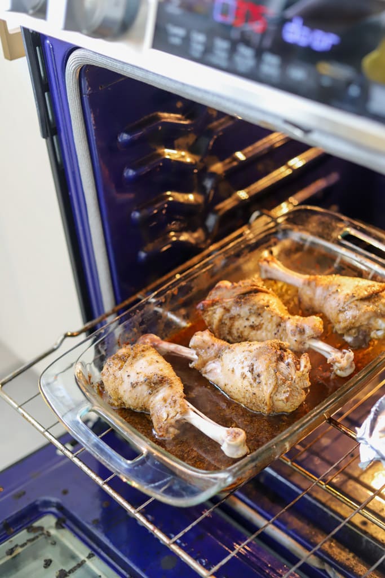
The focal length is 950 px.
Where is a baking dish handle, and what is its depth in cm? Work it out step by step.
Location: (138, 465)
Opposite edges: (62, 419), (200, 501)
Apparent size = sqrt((200 - 62)**2 + (501 - 419)**2) = 161 px
True size ~ 16.8 cm
Distance from the camera = focal length * true size / apparent size = 950 * 16.8 / 161 = 99.1 cm
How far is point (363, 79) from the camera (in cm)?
76.0
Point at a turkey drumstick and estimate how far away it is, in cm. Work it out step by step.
Location: (246, 369)
Opposite edges: (142, 336), (305, 389)
Apparent size = sqrt((305 - 142)**2 + (389 - 336)**2) = 171 px
True size ~ 19.3 cm
Distance from the camera = focal length * true size / apparent size = 950 * 19.3 / 171 = 107.2 cm
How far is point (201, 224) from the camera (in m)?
1.30
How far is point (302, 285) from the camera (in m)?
1.21
